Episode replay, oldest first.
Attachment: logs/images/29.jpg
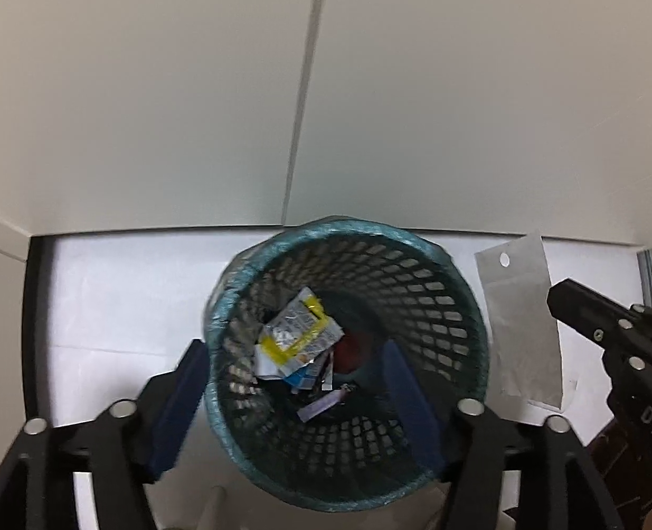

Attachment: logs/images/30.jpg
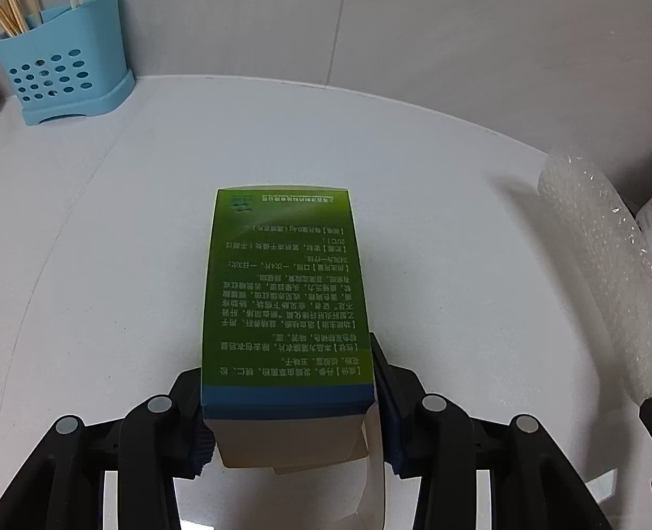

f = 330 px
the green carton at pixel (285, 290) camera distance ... 9 centimeters
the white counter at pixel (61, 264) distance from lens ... 17 centimeters
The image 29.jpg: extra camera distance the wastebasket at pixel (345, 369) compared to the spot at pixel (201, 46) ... 32 centimeters
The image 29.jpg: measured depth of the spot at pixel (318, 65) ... 19 centimeters
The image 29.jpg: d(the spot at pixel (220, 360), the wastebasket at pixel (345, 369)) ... 25 centimeters
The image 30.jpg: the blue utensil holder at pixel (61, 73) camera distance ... 21 centimeters
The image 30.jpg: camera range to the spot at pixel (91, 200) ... 21 centimeters
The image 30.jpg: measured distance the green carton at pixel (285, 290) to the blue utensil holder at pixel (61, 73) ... 35 centimeters
